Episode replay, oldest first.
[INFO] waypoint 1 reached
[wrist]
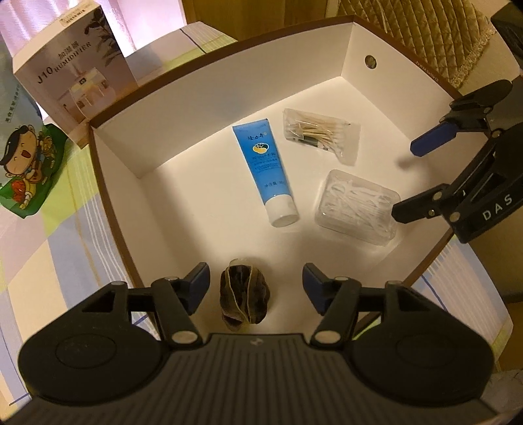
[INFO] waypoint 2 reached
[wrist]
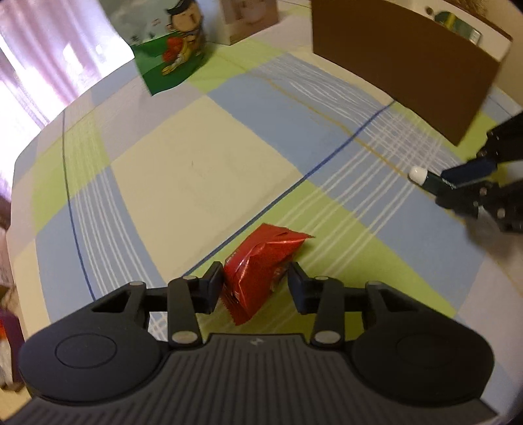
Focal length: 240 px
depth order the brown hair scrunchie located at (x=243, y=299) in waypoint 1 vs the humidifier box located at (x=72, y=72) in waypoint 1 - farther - the humidifier box
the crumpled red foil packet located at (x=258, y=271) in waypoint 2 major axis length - 60 mm
